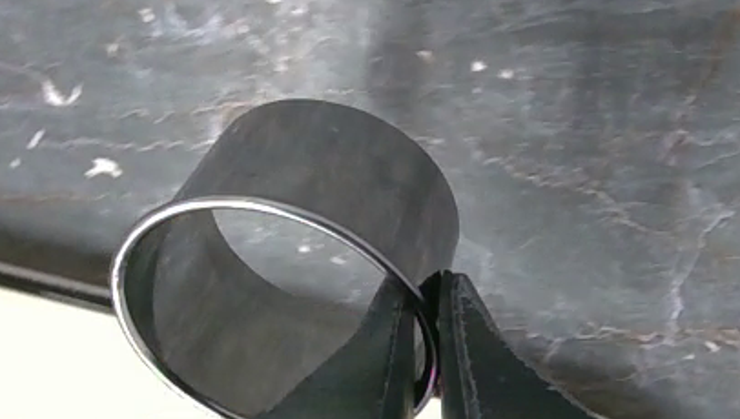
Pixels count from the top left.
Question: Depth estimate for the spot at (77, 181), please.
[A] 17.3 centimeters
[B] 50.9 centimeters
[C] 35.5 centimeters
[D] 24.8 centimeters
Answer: [D]

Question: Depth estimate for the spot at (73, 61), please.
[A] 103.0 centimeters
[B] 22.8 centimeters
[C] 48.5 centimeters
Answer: [B]

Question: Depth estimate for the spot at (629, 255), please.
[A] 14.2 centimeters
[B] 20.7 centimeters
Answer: [B]

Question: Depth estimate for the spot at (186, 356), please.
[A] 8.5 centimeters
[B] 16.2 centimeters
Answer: [B]

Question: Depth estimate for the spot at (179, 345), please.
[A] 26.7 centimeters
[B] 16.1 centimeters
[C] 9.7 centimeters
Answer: [B]

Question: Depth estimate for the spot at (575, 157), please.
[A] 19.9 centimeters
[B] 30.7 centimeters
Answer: [A]

